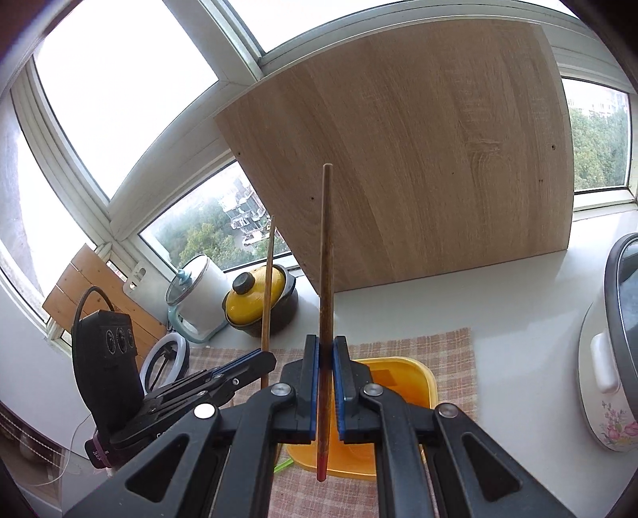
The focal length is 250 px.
[request] Can you tell how far the white kettle seen at (199,295) is from the camera, in m? No need to be exact. Use a full sentence.
[reply] From where the picture was taken, the white kettle seen at (199,295) is about 0.54 m away.
[request] whats closer to the camera pixel (213,258) or pixel (392,312)
Use a full sentence.
[reply] Of the two, pixel (213,258) and pixel (392,312), the one nearest the camera is pixel (392,312).
[request] In the actual world, pixel (151,108) is how far from pixel (230,148), in m? No need to be exact. Use a full sentence.
[reply] Pixel (151,108) and pixel (230,148) are 0.26 m apart.
[request] I'd like the distance from the camera to pixel (452,342). [m] No need to be exact. Use a full sentence.
[reply] From the viewpoint of this photo, pixel (452,342) is 0.32 m away.
[request] i need the depth for pixel (267,152)
[m] No need to be exact. Use a full sentence.
[reply] Pixel (267,152) lies at roughly 0.34 m from the camera.
[request] Estimate how far from the lens pixel (151,108) is. [m] No need to be exact. Use a full sentence.
[reply] Pixel (151,108) is at a depth of 0.34 m.
[request] Say whether pixel (230,148) is located less than 0.71 m from the camera that shot this. Yes or no?
[reply] yes
[request] how about pixel (144,106), is it farther than 0.67 m from the camera
Yes or no?
[reply] no
